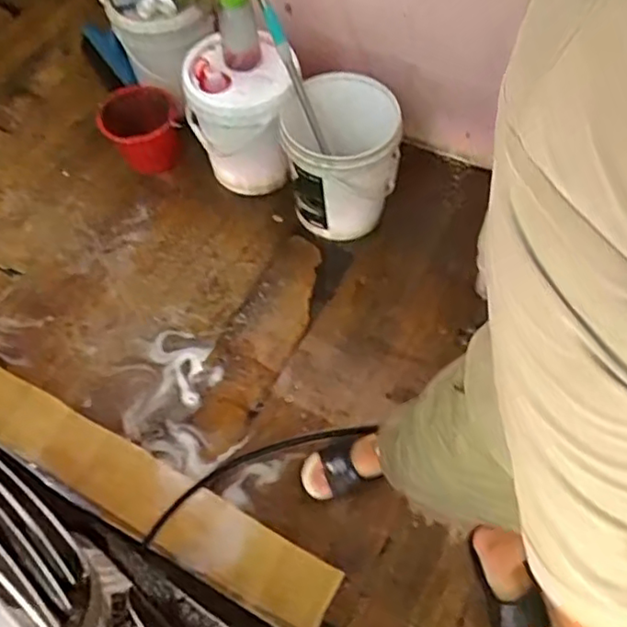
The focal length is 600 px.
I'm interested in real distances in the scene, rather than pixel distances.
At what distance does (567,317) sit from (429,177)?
148.5 cm

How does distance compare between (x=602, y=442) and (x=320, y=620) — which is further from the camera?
(x=320, y=620)

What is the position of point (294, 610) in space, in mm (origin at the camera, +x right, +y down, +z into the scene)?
(-40, 632, 1284)

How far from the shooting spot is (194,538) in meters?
1.349

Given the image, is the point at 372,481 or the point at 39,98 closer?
the point at 372,481

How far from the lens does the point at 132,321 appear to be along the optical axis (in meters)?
1.608

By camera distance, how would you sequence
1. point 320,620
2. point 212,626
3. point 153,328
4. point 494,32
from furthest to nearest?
point 153,328, point 494,32, point 320,620, point 212,626

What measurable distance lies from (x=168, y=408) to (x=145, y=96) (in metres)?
0.791

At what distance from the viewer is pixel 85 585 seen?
2.573 ft

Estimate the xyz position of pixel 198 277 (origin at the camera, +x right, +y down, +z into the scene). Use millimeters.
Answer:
(-319, -101, 1674)

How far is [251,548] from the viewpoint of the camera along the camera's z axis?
133.5cm

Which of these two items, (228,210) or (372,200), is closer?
(372,200)

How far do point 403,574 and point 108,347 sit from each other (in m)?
0.900

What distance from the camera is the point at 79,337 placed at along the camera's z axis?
1571mm

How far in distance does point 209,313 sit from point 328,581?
2.420ft

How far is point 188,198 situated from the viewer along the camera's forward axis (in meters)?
1.660

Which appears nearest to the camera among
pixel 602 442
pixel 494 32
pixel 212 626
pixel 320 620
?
pixel 602 442

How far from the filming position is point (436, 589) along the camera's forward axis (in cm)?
127.2

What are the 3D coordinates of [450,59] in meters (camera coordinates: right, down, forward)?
(0.326, -0.608, 1.446)

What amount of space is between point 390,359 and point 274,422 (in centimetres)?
32.6

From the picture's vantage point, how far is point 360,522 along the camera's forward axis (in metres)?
1.335

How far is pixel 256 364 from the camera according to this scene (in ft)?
5.118

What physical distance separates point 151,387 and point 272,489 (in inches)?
16.30
